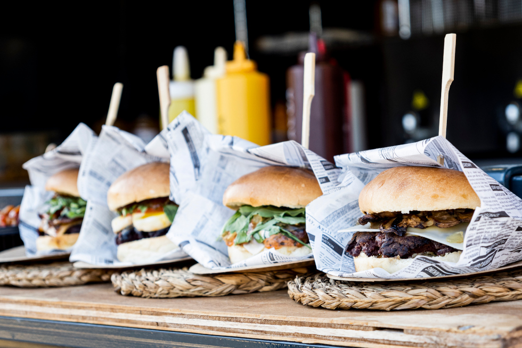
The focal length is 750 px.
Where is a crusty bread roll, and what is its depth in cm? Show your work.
Location: (417, 191)
Edges: (359, 195), (474, 191)
Apparent size = √((474 − 359)² + (195 − 191)²) = 115 px
True size ≈ 9.8 cm
Depth = focal length × true size ÷ apparent size = 750 × 9.8 ÷ 115 = 63.9 cm
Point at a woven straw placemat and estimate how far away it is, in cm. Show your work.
Location: (200, 283)
Edges: (112, 284), (315, 270)
Apparent size = √((315 − 112)² + (284 − 270)²) = 203 px
True size ≈ 19.6 cm
Depth = focal length × true size ÷ apparent size = 750 × 19.6 ÷ 203 = 72.4 cm
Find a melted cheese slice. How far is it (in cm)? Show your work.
Location: (424, 233)
Edges: (337, 231), (464, 235)
Apparent size = √((464 − 337)² + (235 − 231)²) = 127 px
True size ≈ 10.8 cm
Depth = focal length × true size ÷ apparent size = 750 × 10.8 ÷ 127 = 63.8 cm
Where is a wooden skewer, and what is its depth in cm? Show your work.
Location: (446, 83)
Edges: (439, 163), (450, 33)
Apparent size = √((450 − 439)² + (163 − 33)²) = 130 px
True size ≈ 11.2 cm
Depth = focal length × true size ÷ apparent size = 750 × 11.2 ÷ 130 = 64.6 cm
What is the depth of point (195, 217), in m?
0.805
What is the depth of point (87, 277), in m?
0.824
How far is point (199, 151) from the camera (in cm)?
82.5
